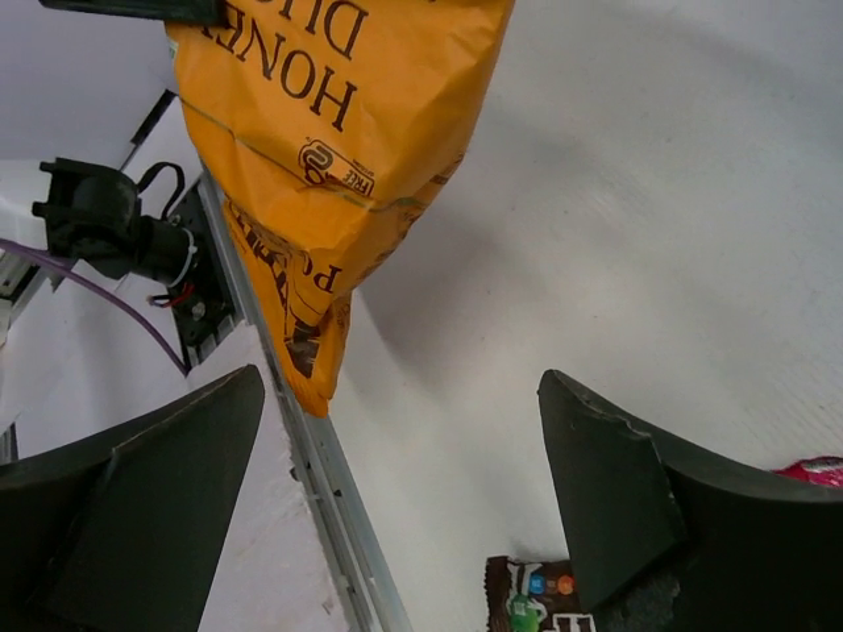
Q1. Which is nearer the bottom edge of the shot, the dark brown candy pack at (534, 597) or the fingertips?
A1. The dark brown candy pack at (534, 597).

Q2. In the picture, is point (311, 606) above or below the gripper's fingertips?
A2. Below.

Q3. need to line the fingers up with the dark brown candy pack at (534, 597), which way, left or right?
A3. Right.

